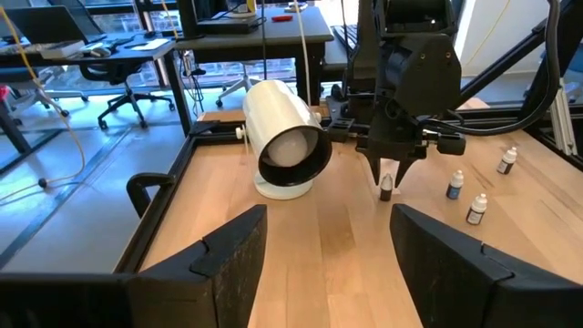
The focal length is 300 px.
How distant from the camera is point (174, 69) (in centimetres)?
202.8

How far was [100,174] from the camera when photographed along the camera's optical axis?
2125 millimetres

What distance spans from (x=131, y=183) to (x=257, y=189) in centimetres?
21.3

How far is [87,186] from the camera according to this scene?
2016mm

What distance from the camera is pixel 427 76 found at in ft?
0.978

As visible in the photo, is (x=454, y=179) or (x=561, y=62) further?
(x=561, y=62)

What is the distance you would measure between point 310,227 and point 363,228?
0.254 ft

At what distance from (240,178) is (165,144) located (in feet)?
7.038

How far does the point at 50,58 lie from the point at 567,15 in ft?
7.138

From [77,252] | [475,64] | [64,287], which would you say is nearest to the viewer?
[64,287]

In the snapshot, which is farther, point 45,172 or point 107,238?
point 45,172

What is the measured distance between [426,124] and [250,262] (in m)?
0.383

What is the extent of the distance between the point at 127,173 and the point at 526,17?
3.893 metres

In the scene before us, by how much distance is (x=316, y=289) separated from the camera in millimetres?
354

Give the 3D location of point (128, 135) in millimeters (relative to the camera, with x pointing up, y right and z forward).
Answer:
(280, -1473, 2612)

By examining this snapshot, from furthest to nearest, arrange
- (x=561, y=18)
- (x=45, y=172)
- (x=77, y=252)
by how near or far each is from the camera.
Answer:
1. (x=45, y=172)
2. (x=77, y=252)
3. (x=561, y=18)

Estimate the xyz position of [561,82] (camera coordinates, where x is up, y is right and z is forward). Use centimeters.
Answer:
(16.6, 52.8, 57.5)

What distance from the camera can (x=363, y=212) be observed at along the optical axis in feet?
1.506

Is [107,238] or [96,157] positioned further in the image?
[96,157]

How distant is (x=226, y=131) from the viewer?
2.212ft

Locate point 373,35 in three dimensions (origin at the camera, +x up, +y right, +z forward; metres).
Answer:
(0.244, 0.147, 0.543)

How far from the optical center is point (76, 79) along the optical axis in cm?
316.8

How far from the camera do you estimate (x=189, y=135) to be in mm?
649
